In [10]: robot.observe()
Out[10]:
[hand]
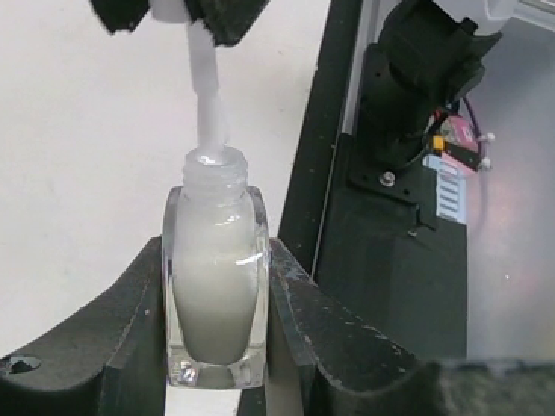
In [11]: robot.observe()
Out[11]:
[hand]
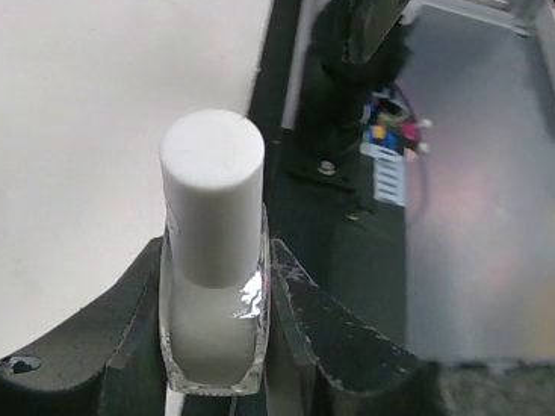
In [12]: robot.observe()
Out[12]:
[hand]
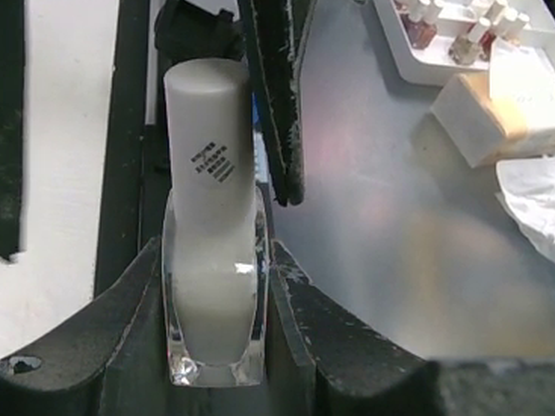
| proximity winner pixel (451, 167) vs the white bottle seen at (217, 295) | The white bottle seen at (217, 295). |
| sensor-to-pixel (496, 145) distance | 689 mm. |
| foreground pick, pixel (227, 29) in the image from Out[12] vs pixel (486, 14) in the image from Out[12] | Pixel (227, 29) in the image from Out[12]. |
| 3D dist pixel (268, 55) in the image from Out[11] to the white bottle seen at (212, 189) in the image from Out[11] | 601 mm. |
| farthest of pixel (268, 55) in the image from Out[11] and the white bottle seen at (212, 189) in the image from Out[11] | Pixel (268, 55) in the image from Out[11]. |
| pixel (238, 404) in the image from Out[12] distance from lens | 483 mm. |
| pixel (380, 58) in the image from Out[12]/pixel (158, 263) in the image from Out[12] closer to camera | Pixel (158, 263) in the image from Out[12]. |
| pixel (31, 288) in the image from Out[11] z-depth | 441 mm. |
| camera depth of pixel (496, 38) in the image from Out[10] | 474 mm. |
